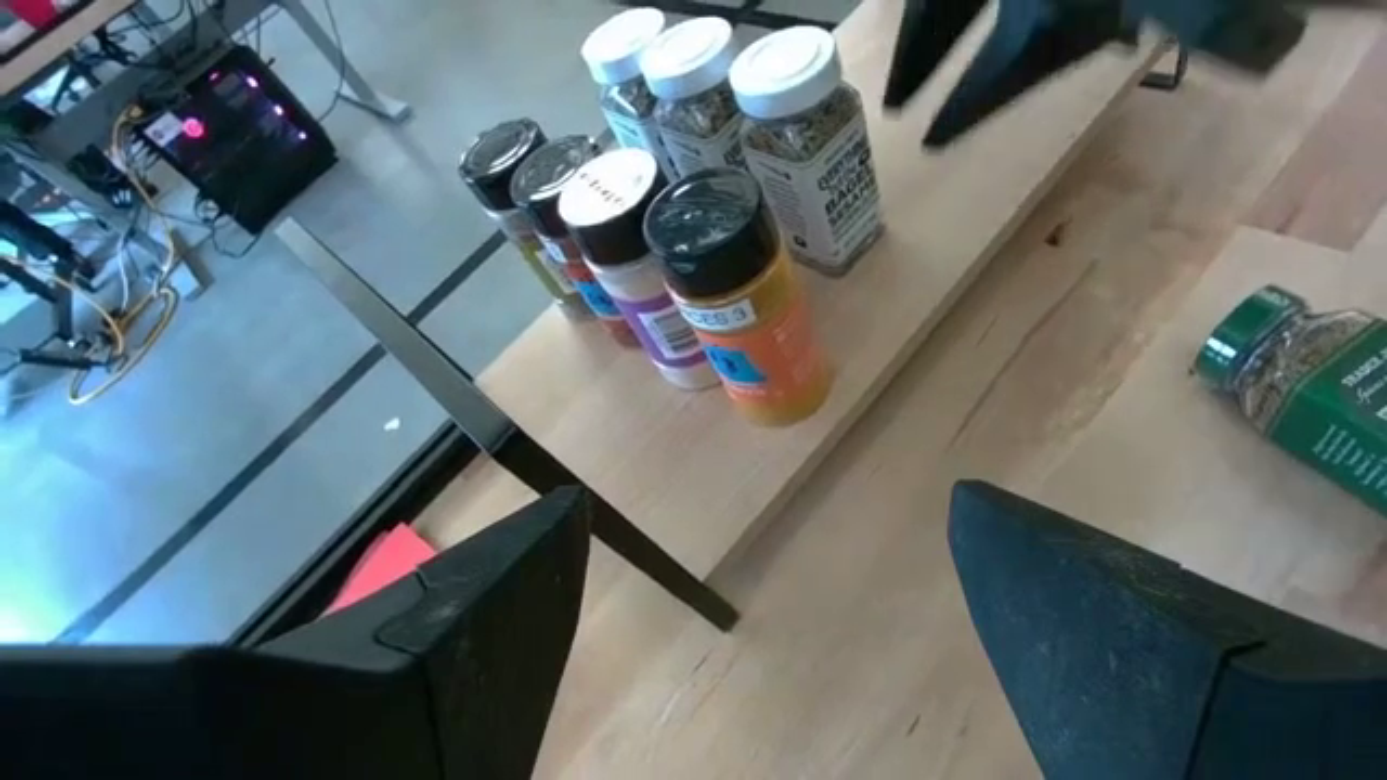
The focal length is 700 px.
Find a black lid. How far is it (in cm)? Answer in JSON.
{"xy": [709, 228], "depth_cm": 23.5}
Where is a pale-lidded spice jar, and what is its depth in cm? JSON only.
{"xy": [807, 144], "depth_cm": 28.6}
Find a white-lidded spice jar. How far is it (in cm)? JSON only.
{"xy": [614, 44], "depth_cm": 33.9}
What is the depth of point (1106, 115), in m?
0.355
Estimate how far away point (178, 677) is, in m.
0.035
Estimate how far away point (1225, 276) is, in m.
0.325
